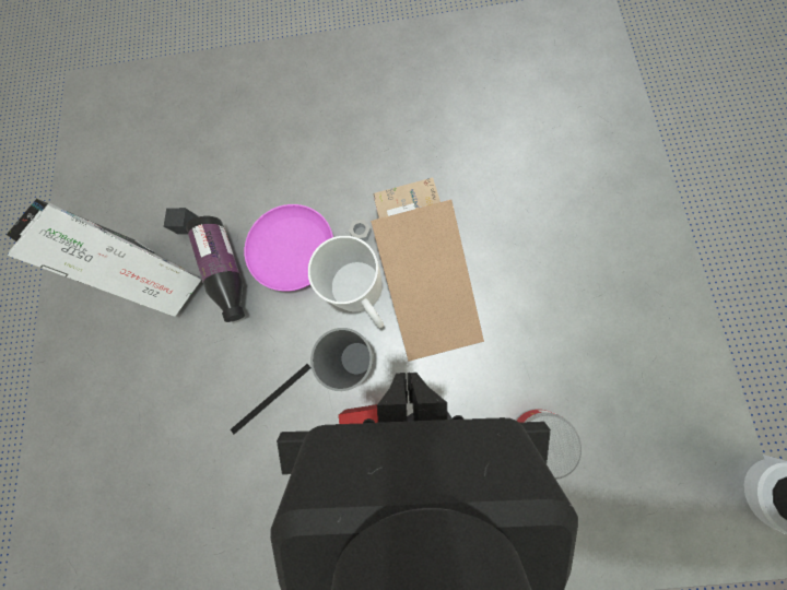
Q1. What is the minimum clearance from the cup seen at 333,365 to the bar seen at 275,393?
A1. 46 mm.

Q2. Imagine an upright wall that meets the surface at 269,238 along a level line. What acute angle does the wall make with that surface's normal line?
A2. 1 degree.

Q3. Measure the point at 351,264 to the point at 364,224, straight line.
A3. 70 mm.

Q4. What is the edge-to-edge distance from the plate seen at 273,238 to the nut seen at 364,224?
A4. 27 mm.

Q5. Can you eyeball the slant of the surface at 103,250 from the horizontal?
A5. 58 degrees.

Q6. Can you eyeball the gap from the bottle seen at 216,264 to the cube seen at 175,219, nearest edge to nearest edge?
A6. 11 mm.

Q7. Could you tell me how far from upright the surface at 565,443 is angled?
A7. 90 degrees.

